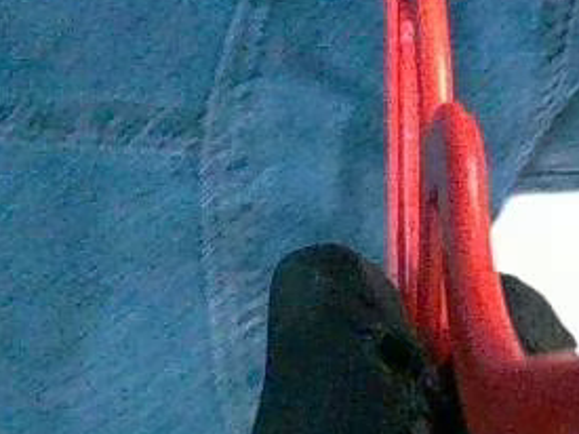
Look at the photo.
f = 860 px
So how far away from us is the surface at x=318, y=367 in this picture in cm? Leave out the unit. 7.1
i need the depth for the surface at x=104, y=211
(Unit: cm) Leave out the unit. 20.8
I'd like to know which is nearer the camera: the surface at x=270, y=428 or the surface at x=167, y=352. surface at x=270, y=428
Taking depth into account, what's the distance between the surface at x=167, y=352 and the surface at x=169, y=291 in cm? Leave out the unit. 1.5
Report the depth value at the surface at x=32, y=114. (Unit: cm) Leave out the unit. 21.3
